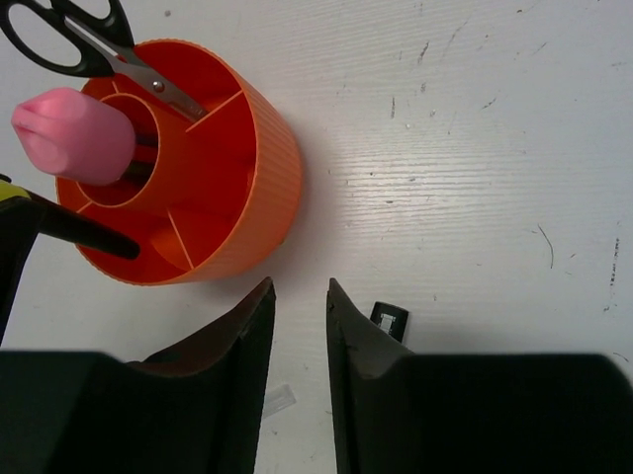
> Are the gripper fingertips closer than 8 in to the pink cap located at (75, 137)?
Yes.
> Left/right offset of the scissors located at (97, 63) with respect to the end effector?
Estimate: 12.6 cm to the left.
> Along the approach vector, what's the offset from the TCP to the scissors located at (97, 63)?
Something like 14.7 cm.
